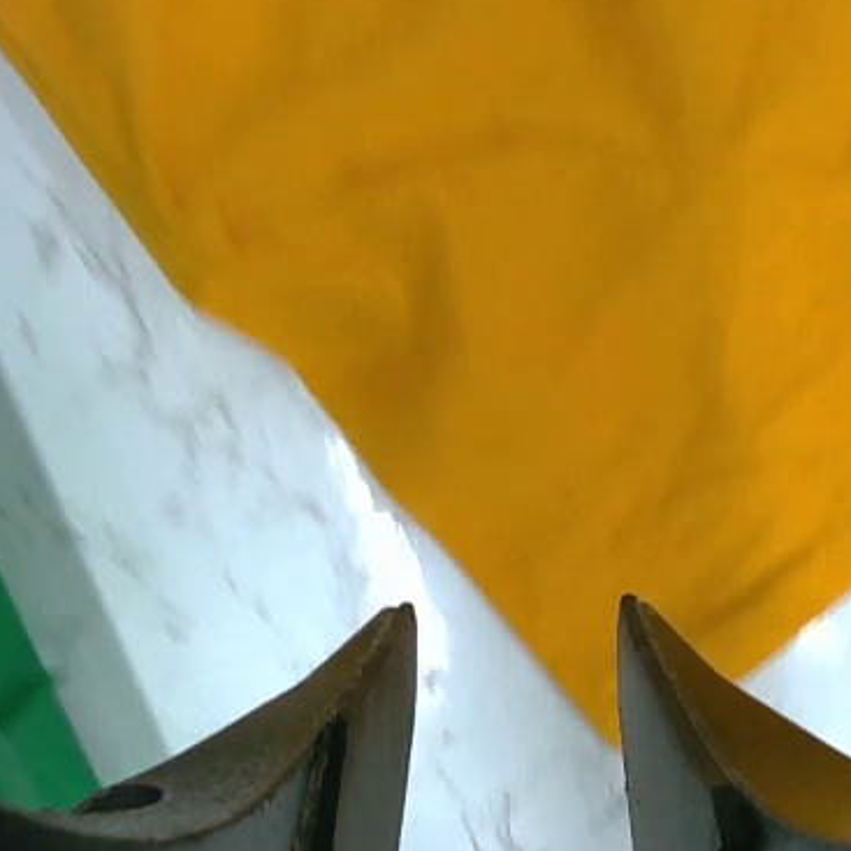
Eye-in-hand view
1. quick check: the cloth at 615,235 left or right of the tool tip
Going by the photo, right.
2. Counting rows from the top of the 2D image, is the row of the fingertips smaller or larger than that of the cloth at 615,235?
The row number is larger for the fingertips.
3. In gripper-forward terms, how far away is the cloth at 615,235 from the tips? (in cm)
10.8 centimetres more.
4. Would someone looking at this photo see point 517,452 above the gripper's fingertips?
Yes.
